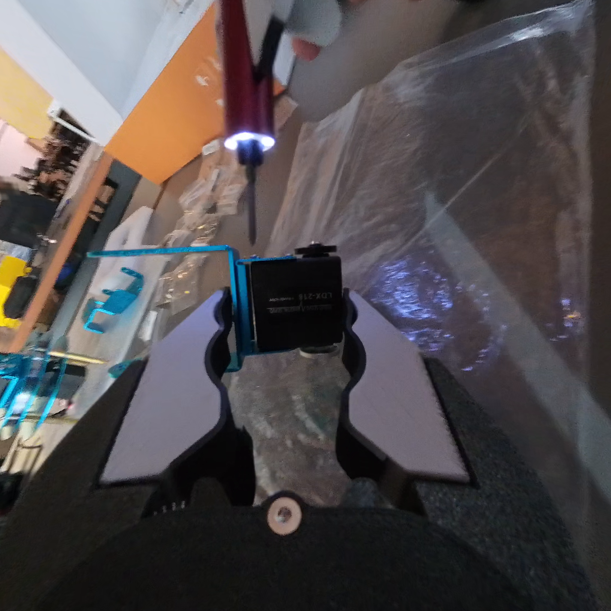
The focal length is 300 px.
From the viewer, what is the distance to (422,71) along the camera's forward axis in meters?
0.20

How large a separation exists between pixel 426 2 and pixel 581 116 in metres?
0.16

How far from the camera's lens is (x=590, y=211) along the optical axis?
11.8 cm

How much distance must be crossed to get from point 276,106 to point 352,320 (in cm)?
28.7

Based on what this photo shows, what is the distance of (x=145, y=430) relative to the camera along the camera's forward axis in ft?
0.22

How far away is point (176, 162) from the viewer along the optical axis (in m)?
0.43

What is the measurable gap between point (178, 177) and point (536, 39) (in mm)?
414

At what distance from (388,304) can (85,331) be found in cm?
49.2

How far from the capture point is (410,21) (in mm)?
227

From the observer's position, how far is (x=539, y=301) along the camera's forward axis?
11.7cm

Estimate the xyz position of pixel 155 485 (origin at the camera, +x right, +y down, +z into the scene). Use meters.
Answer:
(-0.030, 0.036, 0.057)

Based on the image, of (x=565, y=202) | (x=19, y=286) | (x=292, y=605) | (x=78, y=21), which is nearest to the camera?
(x=292, y=605)

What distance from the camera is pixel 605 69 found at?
13.4 centimetres

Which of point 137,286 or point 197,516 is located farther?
point 137,286

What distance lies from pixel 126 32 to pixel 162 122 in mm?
217

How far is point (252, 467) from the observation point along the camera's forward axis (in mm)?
167

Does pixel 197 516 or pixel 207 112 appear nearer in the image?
pixel 197 516

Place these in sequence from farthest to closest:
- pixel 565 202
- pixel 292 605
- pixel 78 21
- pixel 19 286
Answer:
1. pixel 19 286
2. pixel 78 21
3. pixel 565 202
4. pixel 292 605

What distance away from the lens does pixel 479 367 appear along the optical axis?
0.393ft

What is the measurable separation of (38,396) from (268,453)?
11.49 inches

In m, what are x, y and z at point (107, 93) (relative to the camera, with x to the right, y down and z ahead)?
(-0.280, -0.295, 0.423)

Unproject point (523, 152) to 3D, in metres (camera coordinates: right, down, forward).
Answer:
(0.094, -0.066, 0.142)

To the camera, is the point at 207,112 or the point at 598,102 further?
the point at 207,112
